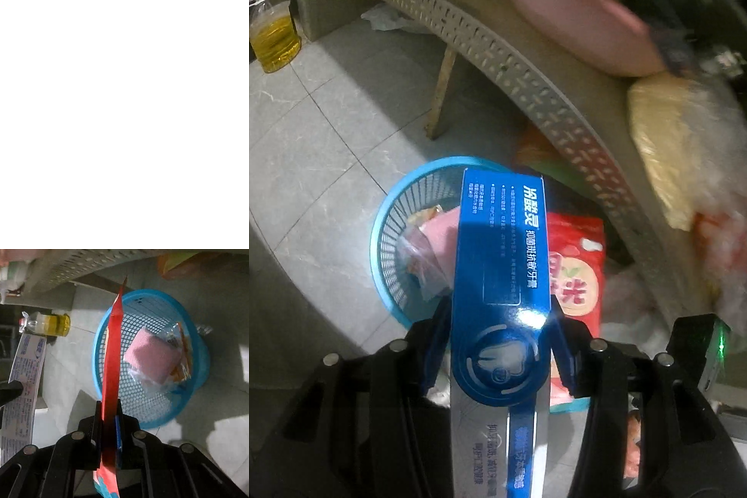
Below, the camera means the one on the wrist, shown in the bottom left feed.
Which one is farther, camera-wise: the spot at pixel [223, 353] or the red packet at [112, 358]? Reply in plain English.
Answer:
Of the spot at pixel [223, 353] and the red packet at [112, 358], the one sitting further away is the spot at pixel [223, 353].
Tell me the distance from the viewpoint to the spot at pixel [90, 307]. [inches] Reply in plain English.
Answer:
The spot at pixel [90, 307] sits 29.9 inches from the camera.
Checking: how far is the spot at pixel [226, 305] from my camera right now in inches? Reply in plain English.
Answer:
The estimated depth of the spot at pixel [226, 305] from the camera is 11.6 inches.
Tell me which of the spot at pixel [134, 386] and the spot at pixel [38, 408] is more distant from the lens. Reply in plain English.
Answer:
Given the spot at pixel [134, 386] and the spot at pixel [38, 408], the farther one from the lens is the spot at pixel [38, 408].
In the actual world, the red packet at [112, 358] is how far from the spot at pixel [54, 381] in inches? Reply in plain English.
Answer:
The distance from the red packet at [112, 358] to the spot at pixel [54, 381] is 49.6 inches.
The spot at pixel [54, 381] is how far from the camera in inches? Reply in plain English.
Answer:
The range from the camera to the spot at pixel [54, 381] is 48.5 inches.
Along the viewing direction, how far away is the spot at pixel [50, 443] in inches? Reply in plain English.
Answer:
Relative to the camera, the spot at pixel [50, 443] sits at a depth of 44.3 inches.
